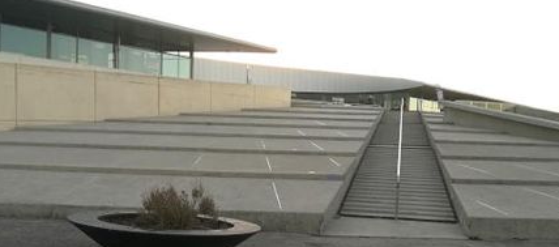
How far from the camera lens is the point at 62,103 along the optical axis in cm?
2237

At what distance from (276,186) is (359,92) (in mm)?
61438

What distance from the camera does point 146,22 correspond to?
30.5m

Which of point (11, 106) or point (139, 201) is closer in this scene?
point (139, 201)

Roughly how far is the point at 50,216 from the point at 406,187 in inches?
310

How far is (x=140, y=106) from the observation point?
26.8 m

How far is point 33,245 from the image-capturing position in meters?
8.52

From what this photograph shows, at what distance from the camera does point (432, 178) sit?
650 inches

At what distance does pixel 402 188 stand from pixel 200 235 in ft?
29.9

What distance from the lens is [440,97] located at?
46661 mm

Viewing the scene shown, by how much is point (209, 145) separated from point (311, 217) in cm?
773

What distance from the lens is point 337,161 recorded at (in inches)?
636

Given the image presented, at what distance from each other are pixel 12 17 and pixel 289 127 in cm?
1070

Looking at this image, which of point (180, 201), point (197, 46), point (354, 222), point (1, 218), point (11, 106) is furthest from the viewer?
point (197, 46)

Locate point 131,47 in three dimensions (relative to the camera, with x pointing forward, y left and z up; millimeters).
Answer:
(32746, 6730, 3443)

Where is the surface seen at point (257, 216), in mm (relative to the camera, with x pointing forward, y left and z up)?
(10813, 322, -1381)

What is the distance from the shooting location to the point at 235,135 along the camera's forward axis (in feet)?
69.4

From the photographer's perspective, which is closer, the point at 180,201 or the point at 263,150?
the point at 180,201

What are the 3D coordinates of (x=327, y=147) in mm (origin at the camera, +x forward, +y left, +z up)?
(18685, -1214, -602)

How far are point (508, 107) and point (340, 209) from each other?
24911mm

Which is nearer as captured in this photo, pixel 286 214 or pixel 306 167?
pixel 286 214

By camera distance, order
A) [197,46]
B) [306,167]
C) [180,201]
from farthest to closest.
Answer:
[197,46], [306,167], [180,201]

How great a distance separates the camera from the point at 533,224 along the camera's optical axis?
36.4ft
